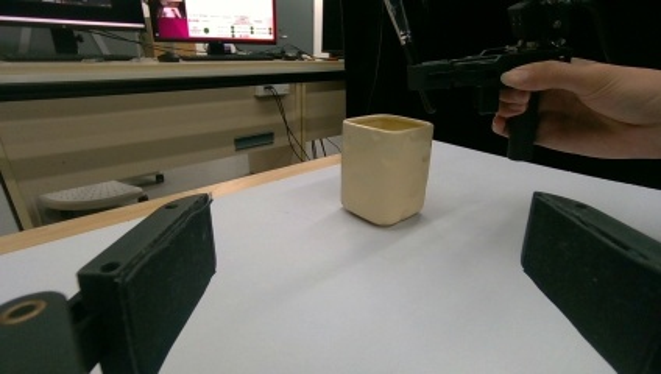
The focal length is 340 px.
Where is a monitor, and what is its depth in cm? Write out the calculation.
Pixel: (217, 22)
Edges: (151, 27), (275, 27)
Apparent size = 275 - 151 = 124 px
Physical size ≈ 58.2 cm
Depth = focal length · physical size / apparent size = 340 · 58.2 / 124 = 159.6 cm
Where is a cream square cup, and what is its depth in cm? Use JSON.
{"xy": [387, 139], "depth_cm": 33.5}
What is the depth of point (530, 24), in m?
0.301
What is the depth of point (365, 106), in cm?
140.2
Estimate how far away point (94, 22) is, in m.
1.407
